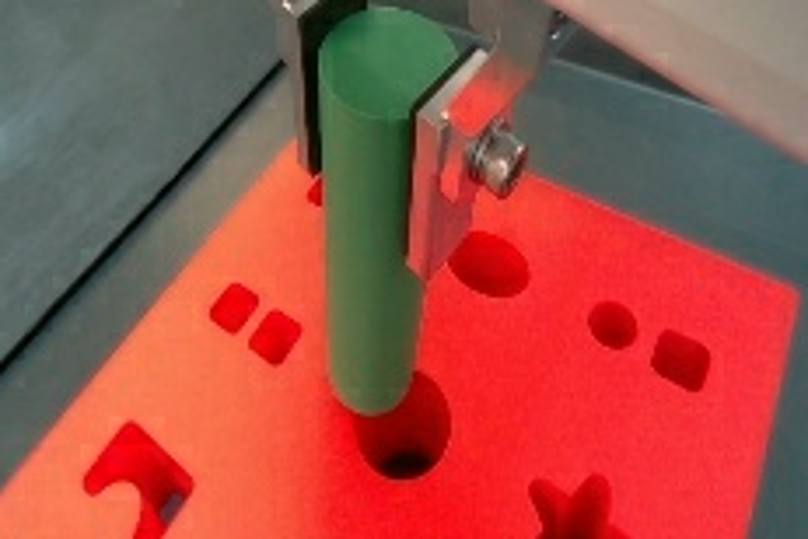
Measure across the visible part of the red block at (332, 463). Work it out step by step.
True size: about 25.1 cm
Edge pixels: (51, 436), (751, 504)
Apparent size = sqrt((751 - 51)^2 + (504 - 436)^2) = 703 px
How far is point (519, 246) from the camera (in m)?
0.23
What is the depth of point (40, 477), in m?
0.21
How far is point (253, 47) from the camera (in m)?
0.40
